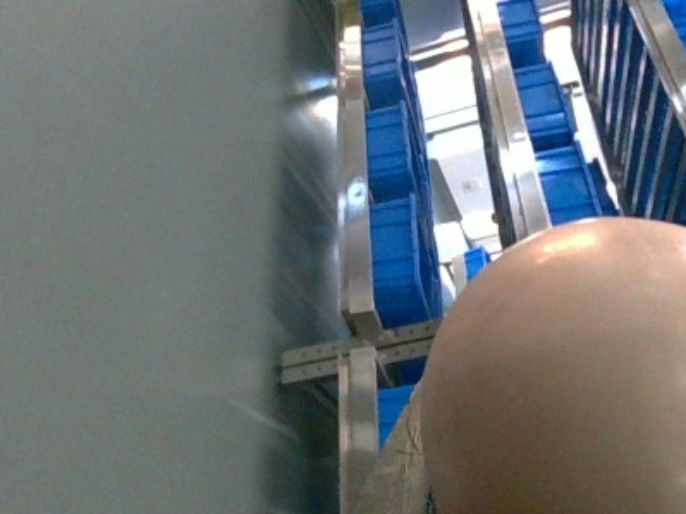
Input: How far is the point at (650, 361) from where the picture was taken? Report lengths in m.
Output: around 0.066 m
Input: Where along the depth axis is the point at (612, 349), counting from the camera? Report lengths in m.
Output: around 0.067 m
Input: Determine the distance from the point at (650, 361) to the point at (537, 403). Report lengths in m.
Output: around 0.012 m
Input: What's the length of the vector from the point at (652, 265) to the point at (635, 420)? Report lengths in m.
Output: around 0.017 m
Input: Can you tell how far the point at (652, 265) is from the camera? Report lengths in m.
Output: around 0.072 m
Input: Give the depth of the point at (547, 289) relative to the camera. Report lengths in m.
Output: around 0.073 m
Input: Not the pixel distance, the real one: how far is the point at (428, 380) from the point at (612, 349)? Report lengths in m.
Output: around 0.023 m
